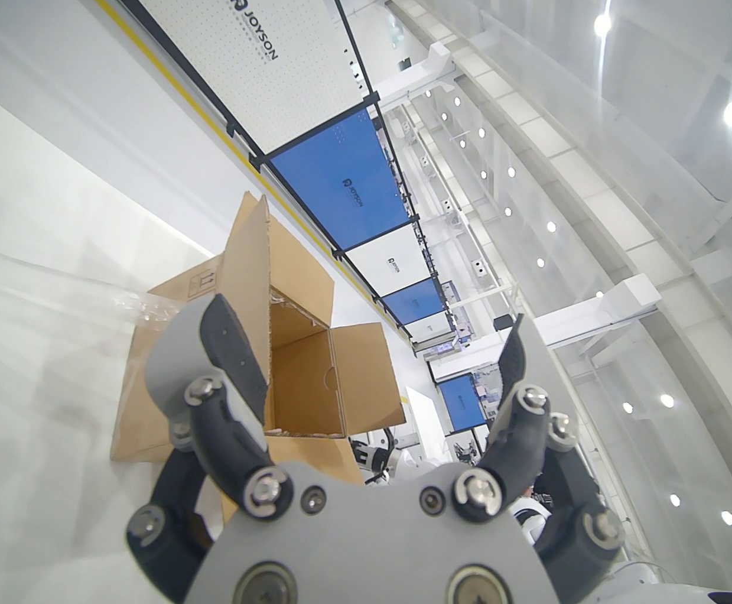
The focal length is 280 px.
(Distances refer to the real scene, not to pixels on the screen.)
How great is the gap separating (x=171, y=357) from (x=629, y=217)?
6858 mm

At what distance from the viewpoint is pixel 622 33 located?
11.481 feet

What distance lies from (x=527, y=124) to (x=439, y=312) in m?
4.380

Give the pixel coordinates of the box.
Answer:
(247, 249)

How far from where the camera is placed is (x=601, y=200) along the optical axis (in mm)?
4929

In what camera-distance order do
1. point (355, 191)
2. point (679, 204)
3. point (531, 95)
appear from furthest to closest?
point (531, 95)
point (679, 204)
point (355, 191)

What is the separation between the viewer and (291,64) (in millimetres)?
1860

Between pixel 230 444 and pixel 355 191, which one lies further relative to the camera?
pixel 355 191

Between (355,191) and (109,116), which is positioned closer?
(109,116)

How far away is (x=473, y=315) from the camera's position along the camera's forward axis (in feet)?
23.280

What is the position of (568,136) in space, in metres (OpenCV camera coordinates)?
(4.030, -3.311, 5.298)

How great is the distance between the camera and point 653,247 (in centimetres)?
447.2

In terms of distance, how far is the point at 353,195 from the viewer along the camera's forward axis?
2911mm

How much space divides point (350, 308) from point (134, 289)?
10.208ft

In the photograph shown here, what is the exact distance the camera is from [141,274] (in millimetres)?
438

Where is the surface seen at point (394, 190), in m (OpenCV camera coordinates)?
(0.308, -1.175, 2.958)

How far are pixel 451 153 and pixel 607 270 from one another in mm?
4903

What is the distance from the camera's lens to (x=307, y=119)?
7.187 feet
